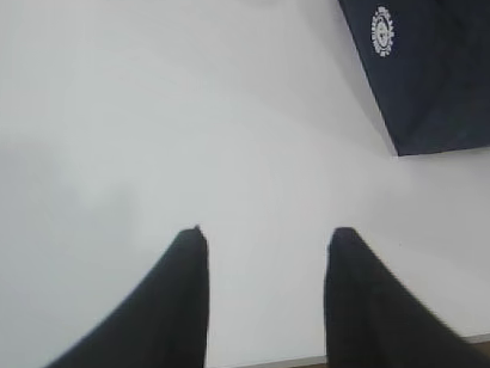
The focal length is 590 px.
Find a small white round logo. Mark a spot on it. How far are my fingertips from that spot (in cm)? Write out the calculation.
Where the fingertips would meet: pixel (266, 270), depth: about 12.0 cm
Small white round logo: pixel (384, 32), depth: about 42.2 cm
Forward = object depth - fingertip depth = 42.2 - 12.0 = 30.2 cm
Right of the fingertips: about 9.0 cm
Down from the fingertips: about -9.1 cm
Straight-line distance = sqrt(forward^2 + right^2 + down^2) = sqrt(30.2^2 + 9.0^2 + (-9.1)^2) = 32.8 cm
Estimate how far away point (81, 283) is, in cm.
37.0
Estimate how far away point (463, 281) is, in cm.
37.1
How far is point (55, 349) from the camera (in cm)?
34.6
